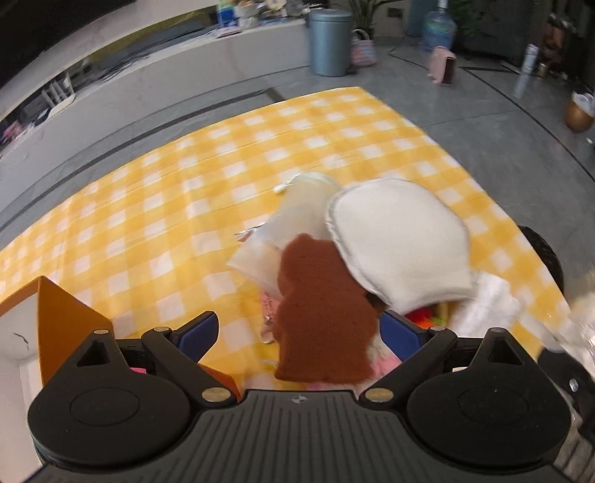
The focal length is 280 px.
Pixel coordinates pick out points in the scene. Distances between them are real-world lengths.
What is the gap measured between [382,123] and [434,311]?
317mm

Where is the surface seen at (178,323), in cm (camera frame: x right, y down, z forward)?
(-11.9, 7.6, 25.1)

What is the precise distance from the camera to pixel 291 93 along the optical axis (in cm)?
123.7

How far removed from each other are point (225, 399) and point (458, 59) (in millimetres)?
2649

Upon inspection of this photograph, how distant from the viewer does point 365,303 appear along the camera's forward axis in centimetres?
19.1

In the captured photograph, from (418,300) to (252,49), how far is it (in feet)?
5.06

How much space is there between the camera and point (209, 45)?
3.595ft

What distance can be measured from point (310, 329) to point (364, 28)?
1892 millimetres

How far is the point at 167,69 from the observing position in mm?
1098

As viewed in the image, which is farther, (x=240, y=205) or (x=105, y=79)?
(x=105, y=79)

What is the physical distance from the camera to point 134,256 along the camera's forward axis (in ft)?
0.96

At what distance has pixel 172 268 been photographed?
0.28 m

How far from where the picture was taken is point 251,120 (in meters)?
0.42

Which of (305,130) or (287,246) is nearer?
(287,246)

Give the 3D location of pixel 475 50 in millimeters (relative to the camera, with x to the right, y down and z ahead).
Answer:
(1577, -1760, 1639)

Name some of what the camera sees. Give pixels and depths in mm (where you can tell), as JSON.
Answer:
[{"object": "red box", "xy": [138, 370]}, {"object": "orange ball", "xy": [420, 320]}, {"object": "white padded mitt", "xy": [398, 238], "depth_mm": 219}, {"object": "translucent pouch", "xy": [294, 219], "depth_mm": 256}, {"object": "white towel", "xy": [487, 301], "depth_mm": 188}, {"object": "yellow checked cloth", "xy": [231, 156], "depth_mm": 374}]

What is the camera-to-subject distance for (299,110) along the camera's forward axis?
0.43 metres

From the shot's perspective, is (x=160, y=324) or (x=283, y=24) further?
(x=283, y=24)
